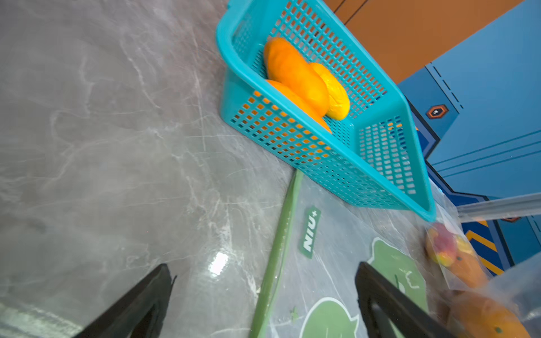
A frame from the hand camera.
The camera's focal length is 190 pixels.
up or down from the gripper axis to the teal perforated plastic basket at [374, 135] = down
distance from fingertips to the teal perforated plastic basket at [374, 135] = 39.5cm
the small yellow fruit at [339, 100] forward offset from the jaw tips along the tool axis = 30.3cm
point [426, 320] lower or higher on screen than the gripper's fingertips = lower
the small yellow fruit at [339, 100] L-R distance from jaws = 13.9cm to the right
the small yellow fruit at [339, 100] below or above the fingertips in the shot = above
